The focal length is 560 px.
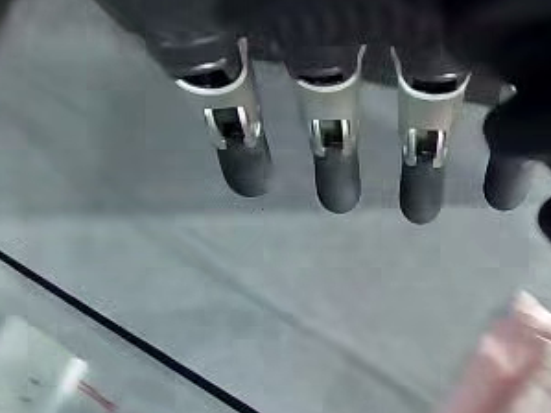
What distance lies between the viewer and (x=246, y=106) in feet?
0.462

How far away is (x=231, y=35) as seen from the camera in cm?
10.3

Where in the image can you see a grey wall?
(67, 220)

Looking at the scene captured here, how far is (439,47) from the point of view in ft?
0.269

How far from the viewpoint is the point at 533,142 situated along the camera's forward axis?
0.196 ft

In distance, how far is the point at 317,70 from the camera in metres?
0.142

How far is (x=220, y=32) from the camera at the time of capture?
0.332 ft

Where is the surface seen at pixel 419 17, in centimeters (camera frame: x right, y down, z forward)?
(2.0, -2.6, 7.7)

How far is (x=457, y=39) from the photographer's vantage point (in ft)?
0.216

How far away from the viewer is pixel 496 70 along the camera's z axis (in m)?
0.065
